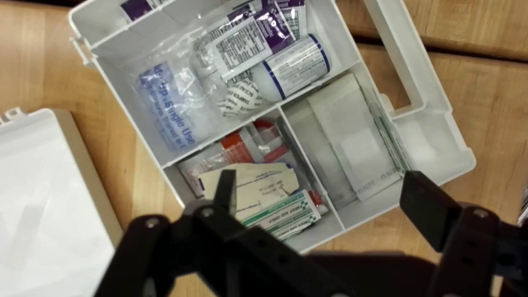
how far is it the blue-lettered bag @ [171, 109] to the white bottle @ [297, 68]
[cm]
about 10.0 centimeters

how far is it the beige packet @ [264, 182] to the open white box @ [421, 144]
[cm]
about 13.3 centimeters

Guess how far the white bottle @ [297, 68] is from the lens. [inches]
about 8.3 inches

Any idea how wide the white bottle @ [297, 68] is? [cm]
about 3.1 centimeters

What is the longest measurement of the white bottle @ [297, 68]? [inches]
about 2.1 inches

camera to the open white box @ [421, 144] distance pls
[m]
about 0.246 meters

